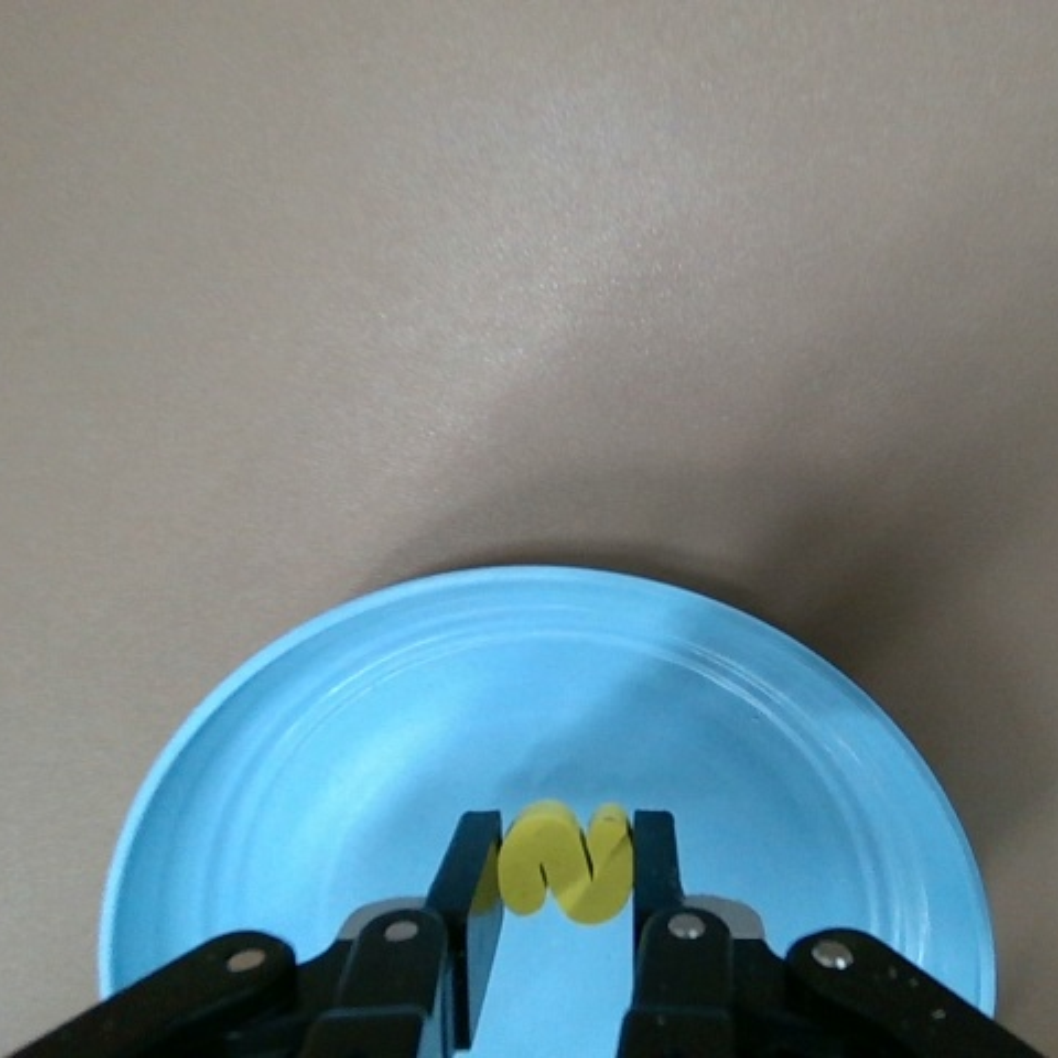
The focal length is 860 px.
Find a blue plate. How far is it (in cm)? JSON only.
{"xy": [505, 688], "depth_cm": 19.5}
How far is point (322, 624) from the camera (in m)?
0.180
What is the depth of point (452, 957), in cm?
12.5
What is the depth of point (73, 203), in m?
0.186
